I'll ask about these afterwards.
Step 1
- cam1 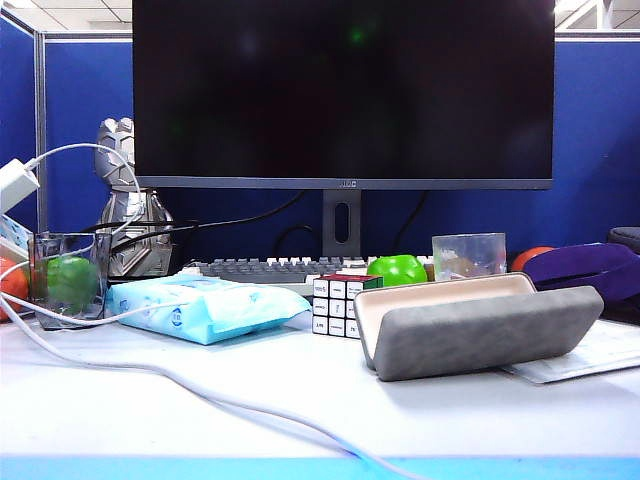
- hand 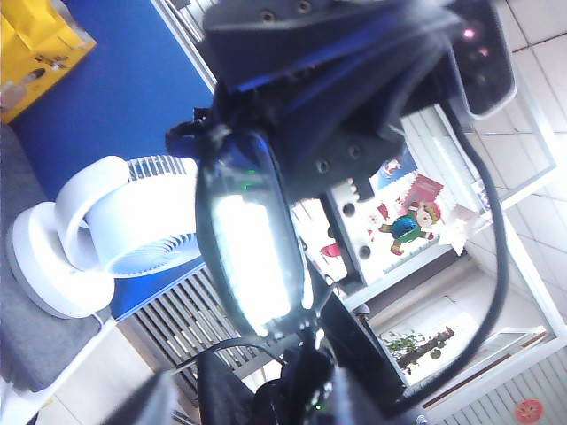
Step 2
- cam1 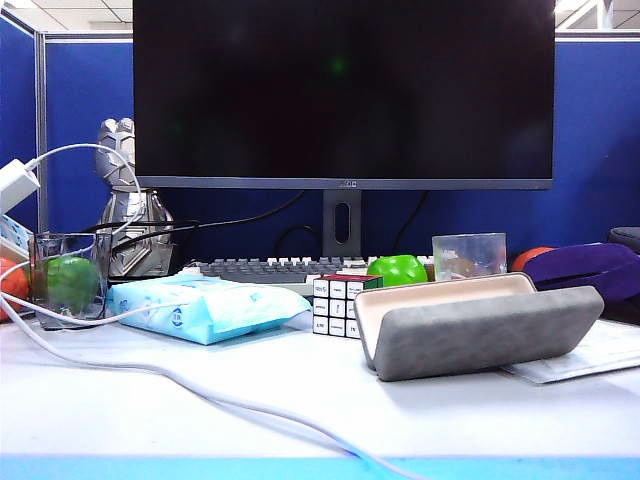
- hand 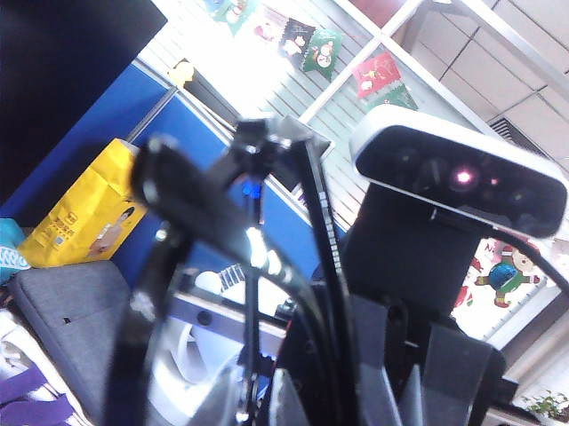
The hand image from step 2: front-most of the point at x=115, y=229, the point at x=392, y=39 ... The point at x=115, y=229.
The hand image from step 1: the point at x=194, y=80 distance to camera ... 74.2 centimeters.
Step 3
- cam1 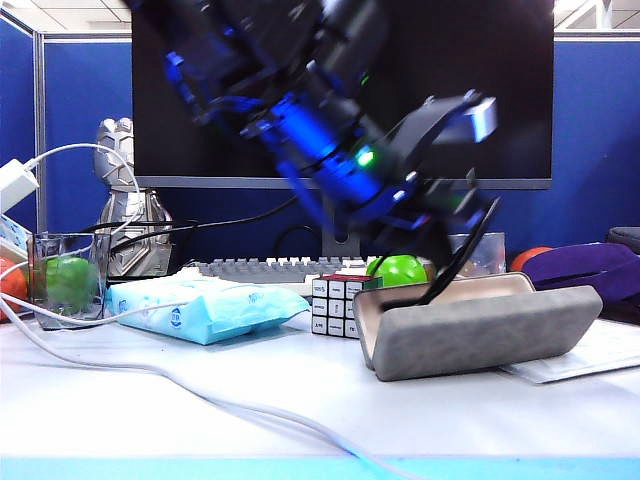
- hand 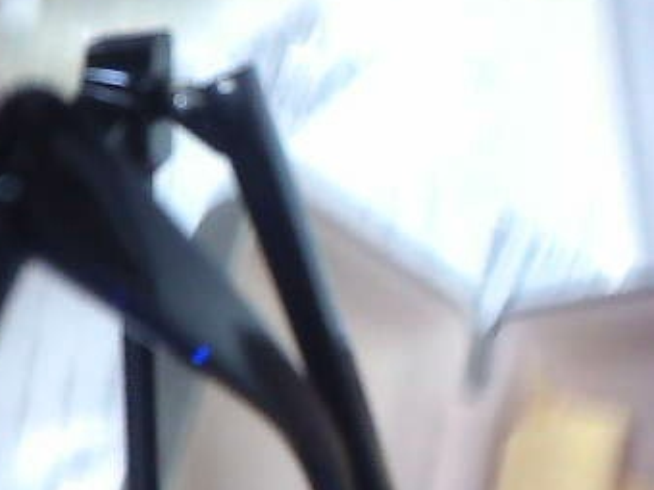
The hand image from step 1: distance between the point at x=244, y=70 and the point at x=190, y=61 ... 66.5 centimeters.
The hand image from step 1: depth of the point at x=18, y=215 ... 65.4 centimeters.
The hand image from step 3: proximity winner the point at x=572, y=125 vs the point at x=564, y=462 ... The point at x=564, y=462.
